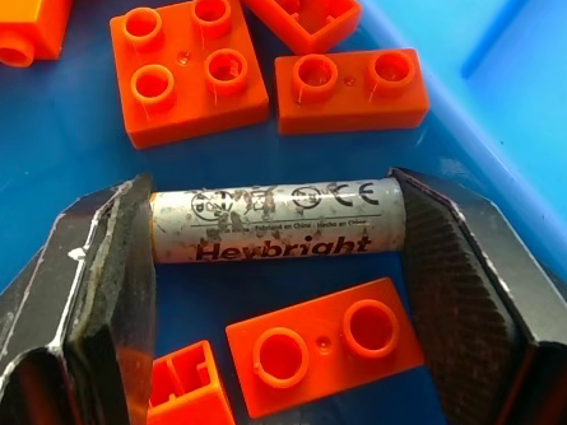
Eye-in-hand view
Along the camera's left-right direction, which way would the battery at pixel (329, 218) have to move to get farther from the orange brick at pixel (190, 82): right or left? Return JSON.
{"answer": "right"}
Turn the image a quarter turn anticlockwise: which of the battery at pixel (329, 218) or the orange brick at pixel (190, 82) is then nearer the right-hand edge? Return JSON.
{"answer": "the battery"}
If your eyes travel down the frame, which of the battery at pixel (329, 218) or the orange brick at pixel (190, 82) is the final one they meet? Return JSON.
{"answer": "the battery"}
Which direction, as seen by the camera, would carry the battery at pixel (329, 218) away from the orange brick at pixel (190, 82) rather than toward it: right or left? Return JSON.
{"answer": "right"}
